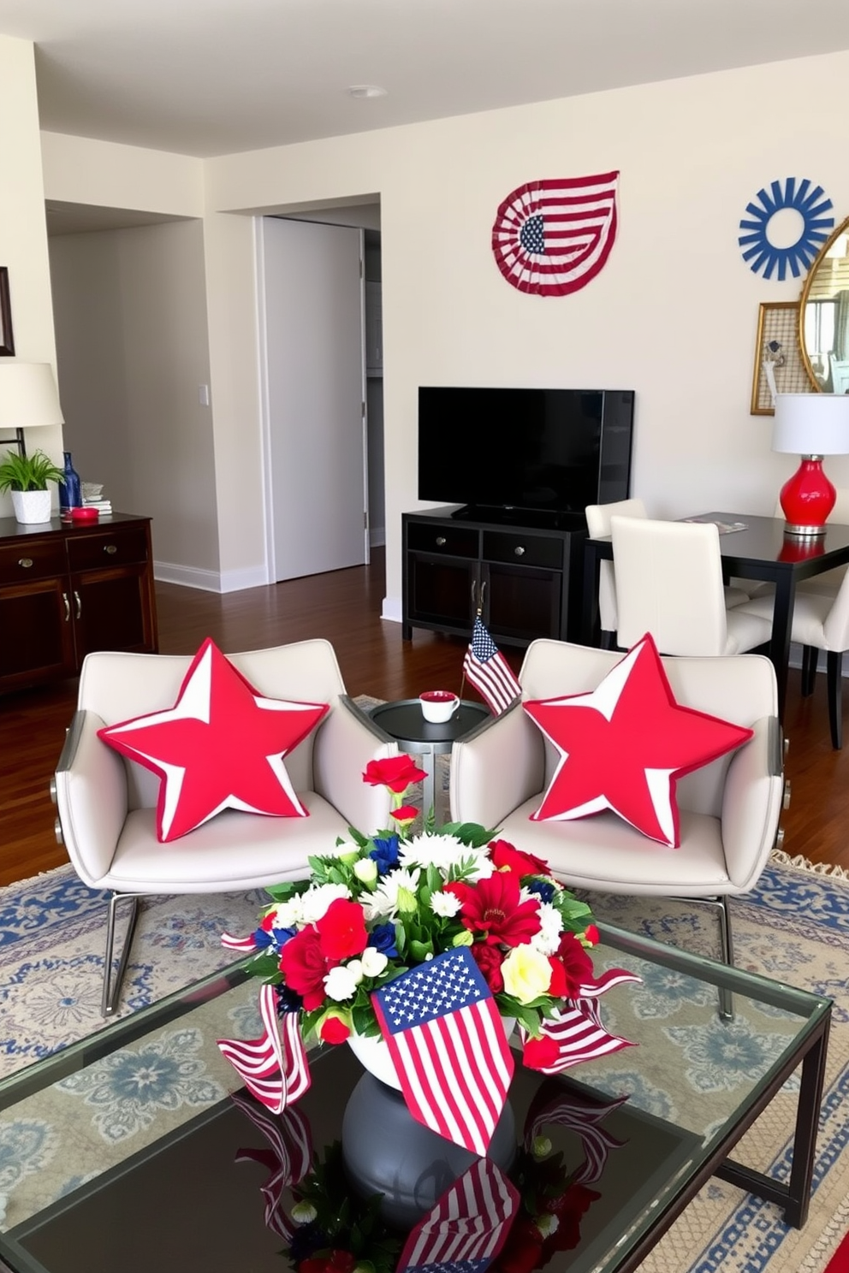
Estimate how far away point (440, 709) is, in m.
2.893
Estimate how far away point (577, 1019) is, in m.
1.675
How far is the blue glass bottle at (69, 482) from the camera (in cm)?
491.4
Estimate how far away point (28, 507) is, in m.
4.625
